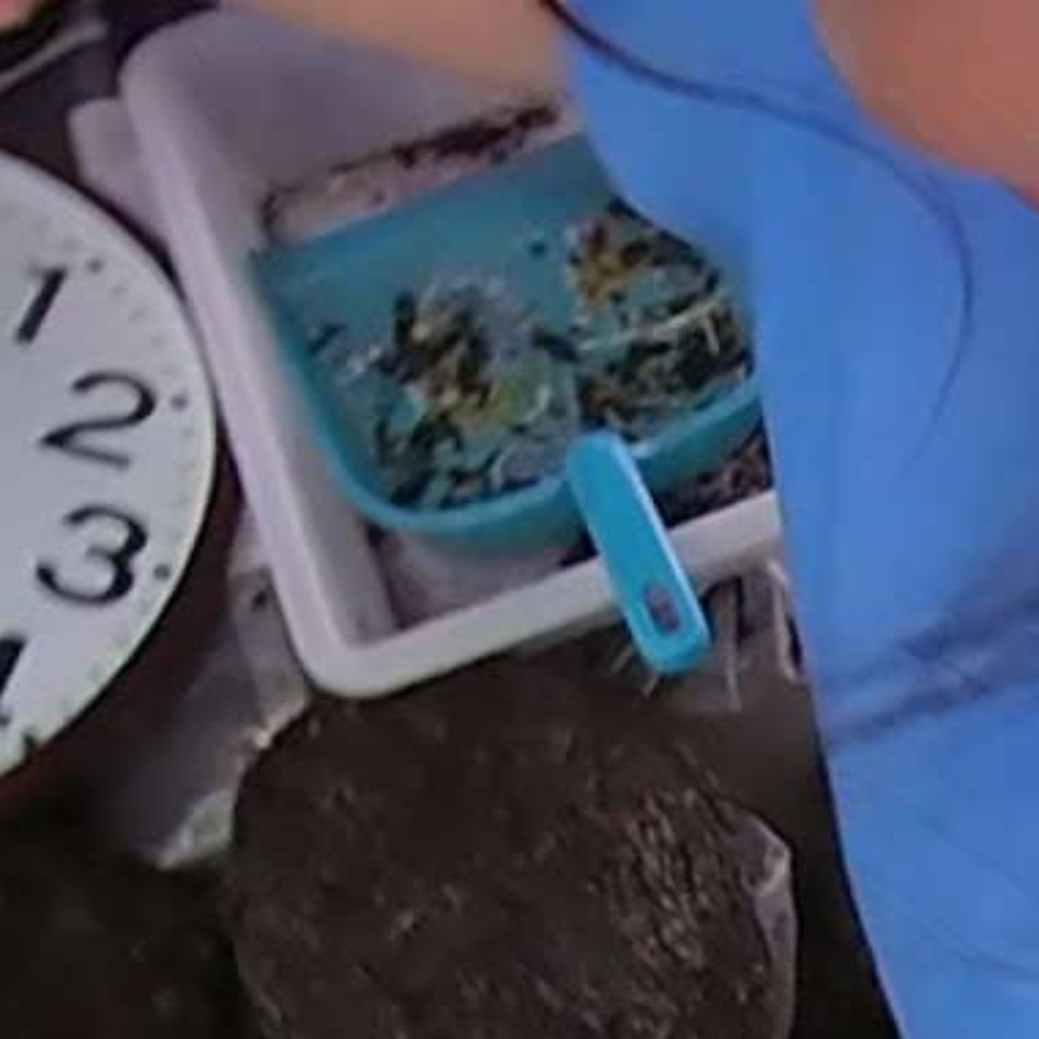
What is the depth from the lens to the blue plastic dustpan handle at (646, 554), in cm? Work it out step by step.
Opposite edges: (586, 434), (684, 672)
Actual size across the view ≈ 9.8 cm
Size in pixels = sqrt((684 - 586)^2 + (672 - 434)^2) = 257 px
Focal length ≈ 1570 px
Distance = focal length * actual size / size in pixels = 1570 * 9.8 / 257 = 59.9 cm
